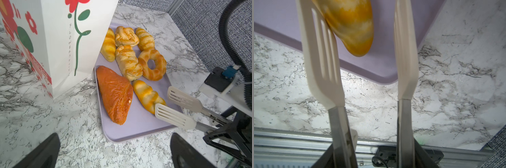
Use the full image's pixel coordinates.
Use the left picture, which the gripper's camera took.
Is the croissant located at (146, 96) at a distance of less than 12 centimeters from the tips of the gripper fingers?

No

